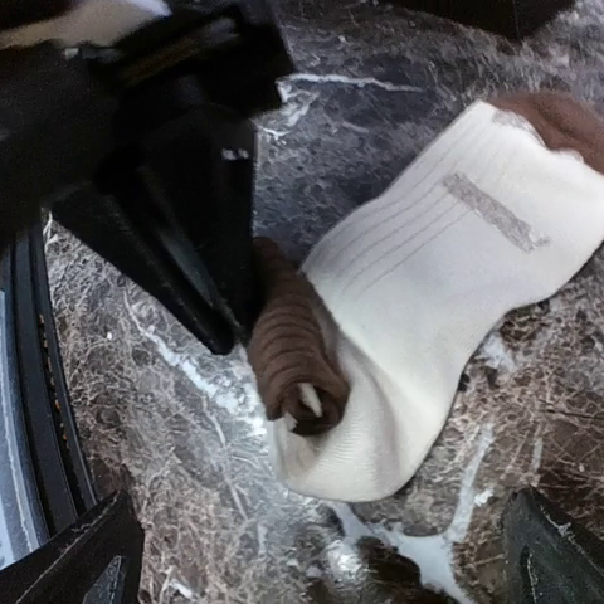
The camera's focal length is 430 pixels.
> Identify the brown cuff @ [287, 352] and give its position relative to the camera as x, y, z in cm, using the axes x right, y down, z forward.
(-1.0, 1.5, 12.7)
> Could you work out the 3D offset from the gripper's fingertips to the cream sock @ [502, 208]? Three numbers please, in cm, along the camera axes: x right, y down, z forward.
(6.4, -8.5, 4.7)
